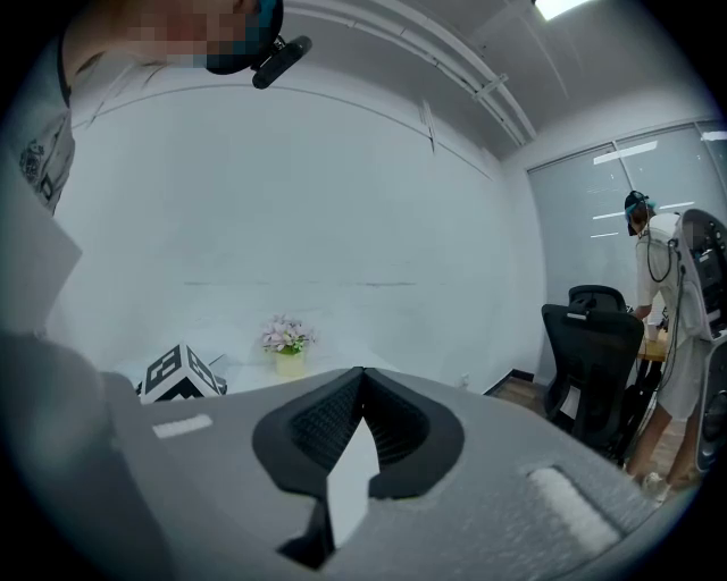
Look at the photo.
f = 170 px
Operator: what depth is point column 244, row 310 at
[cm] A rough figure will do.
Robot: 55 cm
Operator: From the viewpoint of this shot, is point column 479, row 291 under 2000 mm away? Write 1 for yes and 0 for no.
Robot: 1
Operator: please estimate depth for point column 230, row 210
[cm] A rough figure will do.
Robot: 52 cm
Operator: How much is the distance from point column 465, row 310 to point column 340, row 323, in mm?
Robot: 826 mm
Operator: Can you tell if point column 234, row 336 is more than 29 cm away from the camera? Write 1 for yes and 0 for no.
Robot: 1
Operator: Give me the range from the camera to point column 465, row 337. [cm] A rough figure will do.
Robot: 103 cm
